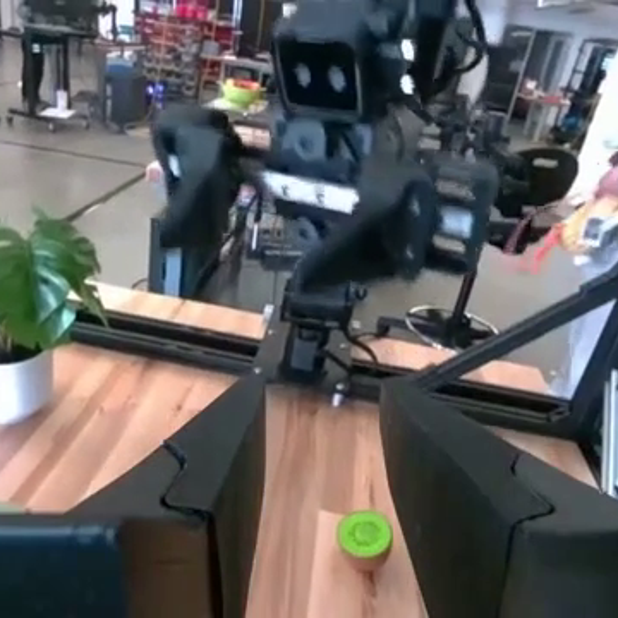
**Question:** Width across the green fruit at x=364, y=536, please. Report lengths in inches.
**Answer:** 1.9 in

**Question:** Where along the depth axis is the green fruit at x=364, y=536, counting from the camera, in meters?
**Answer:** 0.485 m

